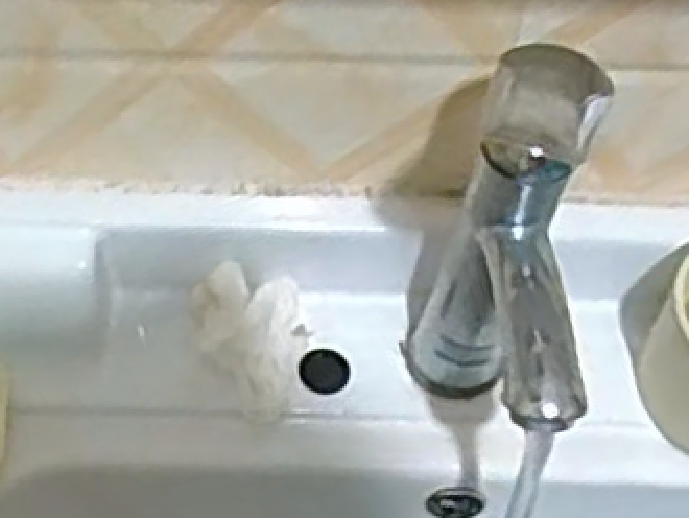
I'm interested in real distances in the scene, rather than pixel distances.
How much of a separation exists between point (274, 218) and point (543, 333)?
0.546 ft

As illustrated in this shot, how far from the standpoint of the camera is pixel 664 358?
563 millimetres

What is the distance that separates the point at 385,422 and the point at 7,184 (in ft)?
0.709

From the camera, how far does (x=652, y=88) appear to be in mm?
550

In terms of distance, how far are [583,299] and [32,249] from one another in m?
0.280

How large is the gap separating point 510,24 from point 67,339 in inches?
9.70

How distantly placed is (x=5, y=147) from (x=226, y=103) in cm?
11.1

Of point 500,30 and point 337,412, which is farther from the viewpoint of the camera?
point 337,412

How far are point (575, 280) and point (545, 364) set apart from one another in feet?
0.588

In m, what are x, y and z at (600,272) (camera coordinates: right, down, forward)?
(0.128, 0.007, 0.627)

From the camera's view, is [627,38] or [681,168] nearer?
[627,38]

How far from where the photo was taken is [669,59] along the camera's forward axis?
0.538 meters

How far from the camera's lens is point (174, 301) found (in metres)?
0.598

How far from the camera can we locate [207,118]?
1.825 ft

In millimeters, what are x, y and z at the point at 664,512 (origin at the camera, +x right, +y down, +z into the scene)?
(167, 134, 647)

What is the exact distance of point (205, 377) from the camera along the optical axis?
57.0 cm

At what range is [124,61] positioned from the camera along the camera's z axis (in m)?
0.526

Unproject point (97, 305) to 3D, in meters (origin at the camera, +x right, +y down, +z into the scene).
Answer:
(-0.119, 0.022, 0.568)

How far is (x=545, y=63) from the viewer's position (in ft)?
1.562

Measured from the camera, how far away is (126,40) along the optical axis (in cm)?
51.4
